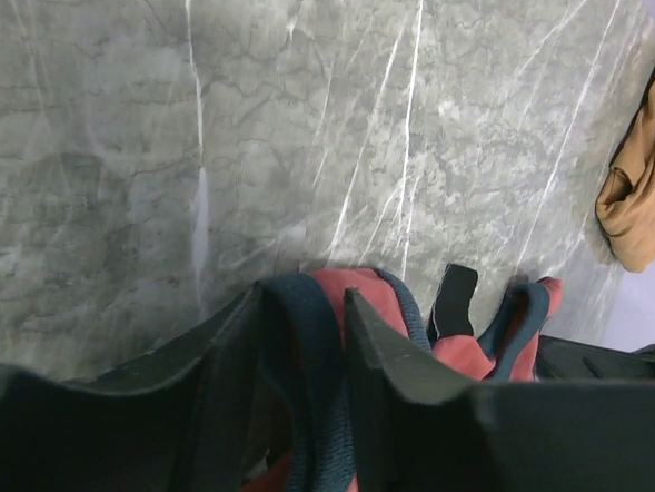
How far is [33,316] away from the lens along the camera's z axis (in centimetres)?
10.6

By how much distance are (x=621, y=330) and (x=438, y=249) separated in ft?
1.757

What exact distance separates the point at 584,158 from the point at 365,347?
0.342m

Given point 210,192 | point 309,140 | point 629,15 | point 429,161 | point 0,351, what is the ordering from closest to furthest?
point 0,351 → point 210,192 → point 309,140 → point 429,161 → point 629,15

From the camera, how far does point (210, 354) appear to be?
0.086m

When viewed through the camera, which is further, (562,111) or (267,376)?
(562,111)

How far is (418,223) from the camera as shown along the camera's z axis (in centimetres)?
21.2

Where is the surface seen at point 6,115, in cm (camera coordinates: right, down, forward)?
(-6.9, -2.8, 9.2)

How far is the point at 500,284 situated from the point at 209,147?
0.794 feet

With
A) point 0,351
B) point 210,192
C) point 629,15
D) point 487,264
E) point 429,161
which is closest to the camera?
point 0,351

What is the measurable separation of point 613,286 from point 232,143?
0.595 meters

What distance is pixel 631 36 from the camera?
35.0cm

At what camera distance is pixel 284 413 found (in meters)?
0.181

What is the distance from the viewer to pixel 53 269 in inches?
4.19

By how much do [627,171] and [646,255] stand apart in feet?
0.516

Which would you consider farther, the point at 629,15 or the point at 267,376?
the point at 629,15

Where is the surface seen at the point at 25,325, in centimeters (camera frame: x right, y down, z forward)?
(-7.5, 2.0, 10.5)

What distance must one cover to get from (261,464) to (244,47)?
15.8cm

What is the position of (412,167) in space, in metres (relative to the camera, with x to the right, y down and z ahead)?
(0.038, -0.035, 0.196)

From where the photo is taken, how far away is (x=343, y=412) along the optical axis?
140 millimetres

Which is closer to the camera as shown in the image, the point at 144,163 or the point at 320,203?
the point at 144,163

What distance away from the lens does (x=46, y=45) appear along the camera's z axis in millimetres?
93

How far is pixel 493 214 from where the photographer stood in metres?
0.265
